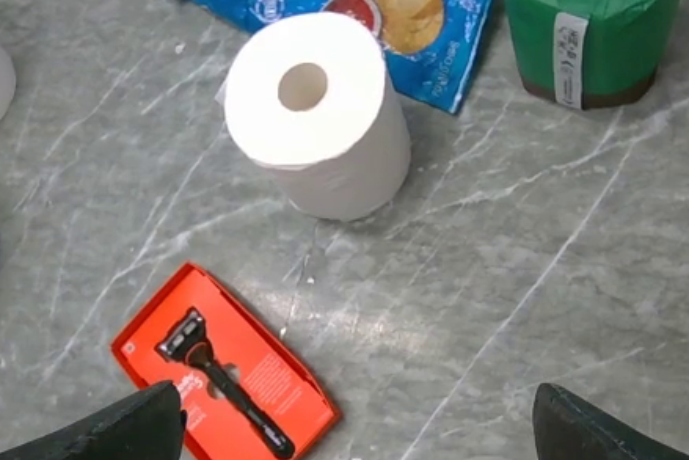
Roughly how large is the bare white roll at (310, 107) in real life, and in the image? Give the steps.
Actual span ≈ 14.4 cm
Edges: (280, 20), (349, 219)
Span in pixels = √((349 - 280)² + (219 - 20)²) = 211 px
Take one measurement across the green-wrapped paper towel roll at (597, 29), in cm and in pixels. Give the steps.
Actual span ≈ 9.8 cm
Edges: (512, 29), (670, 29)
Span in pixels = 670 - 512 = 158 px
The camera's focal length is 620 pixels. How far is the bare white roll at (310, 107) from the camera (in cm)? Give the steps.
Distance from the camera = focal length × actual span / span in pixels = 620 × 14.4 / 211 = 42.3 cm
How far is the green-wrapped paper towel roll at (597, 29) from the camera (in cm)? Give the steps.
Distance from the camera = focal length × actual span / span in pixels = 620 × 9.8 / 158 = 38.5 cm
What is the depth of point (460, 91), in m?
0.474
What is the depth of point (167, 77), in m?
0.547
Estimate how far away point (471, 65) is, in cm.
47.1
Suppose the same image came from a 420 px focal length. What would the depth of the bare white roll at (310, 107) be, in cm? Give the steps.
Distance from the camera = focal length × actual span / span in pixels = 420 × 14.4 / 211 = 28.7 cm
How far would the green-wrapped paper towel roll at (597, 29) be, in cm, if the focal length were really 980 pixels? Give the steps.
Distance from the camera = focal length × actual span / span in pixels = 980 × 9.8 / 158 = 60.8 cm
